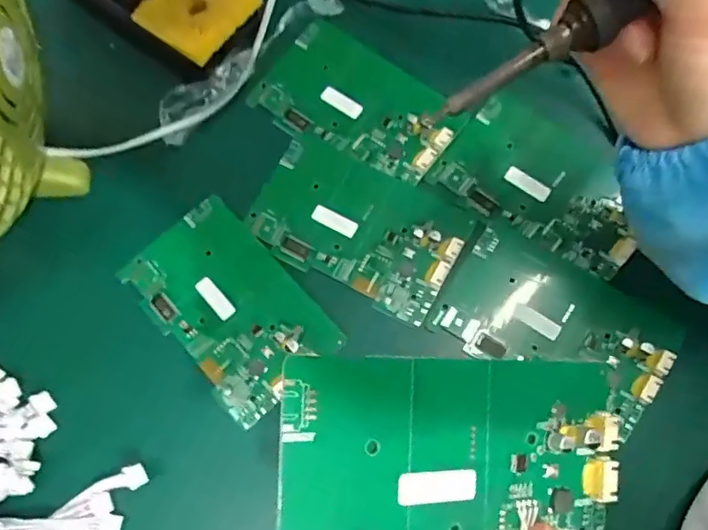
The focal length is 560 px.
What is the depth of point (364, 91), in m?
0.368
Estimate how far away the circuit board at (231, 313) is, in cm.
34.2
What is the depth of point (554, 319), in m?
0.328
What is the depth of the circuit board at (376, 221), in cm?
35.1
